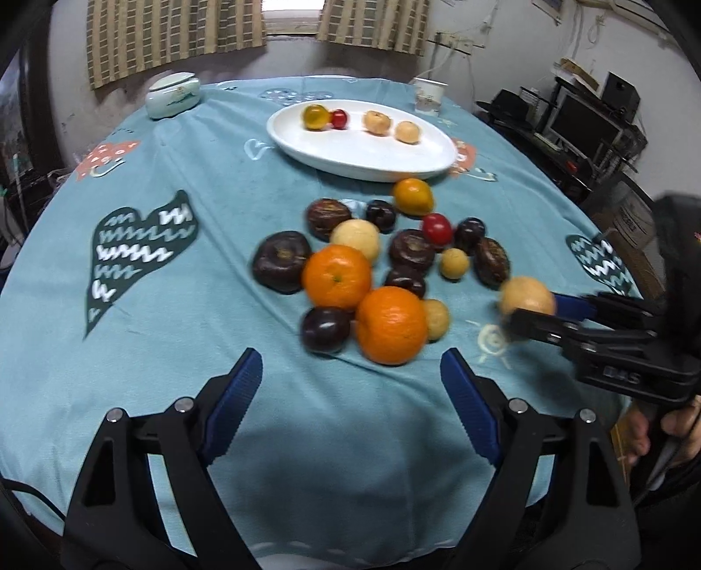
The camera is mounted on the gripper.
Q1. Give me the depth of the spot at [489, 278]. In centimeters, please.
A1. ~20 centimeters

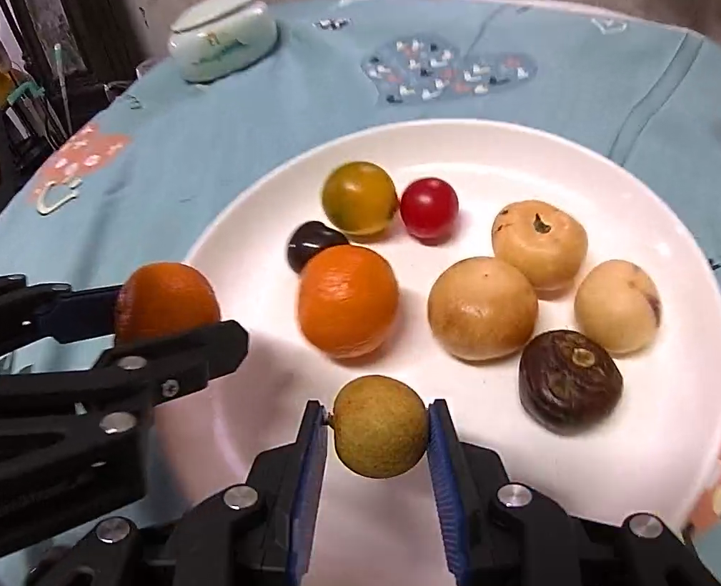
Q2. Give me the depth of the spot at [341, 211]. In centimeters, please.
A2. ~22 centimeters

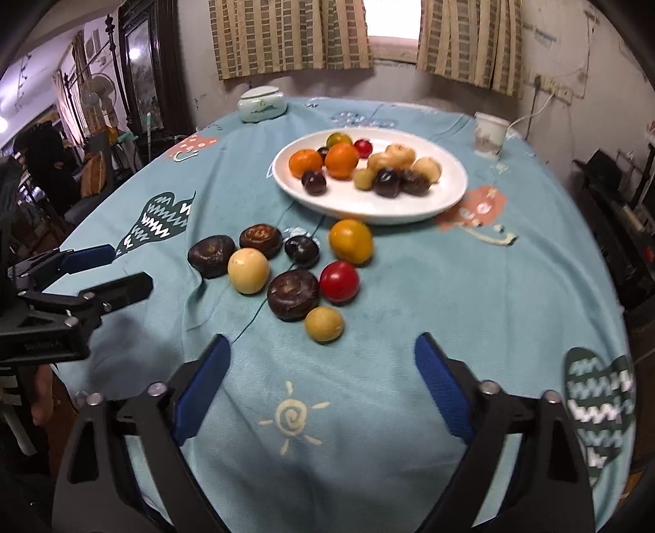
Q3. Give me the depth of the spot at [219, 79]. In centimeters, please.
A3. ~105 centimeters

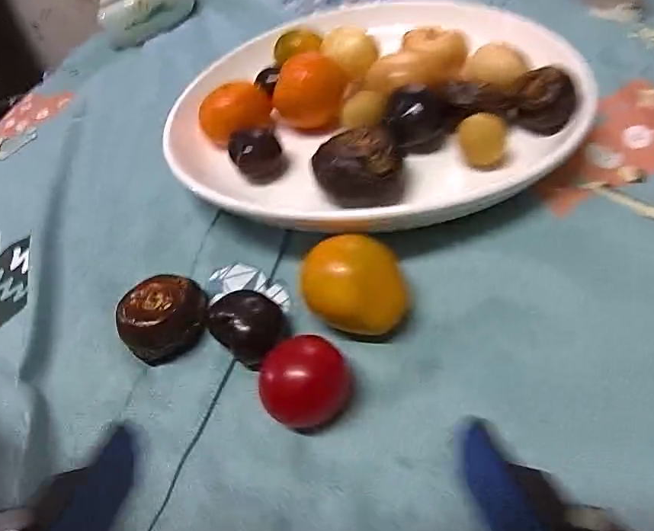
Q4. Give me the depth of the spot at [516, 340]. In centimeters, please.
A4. ~16 centimeters

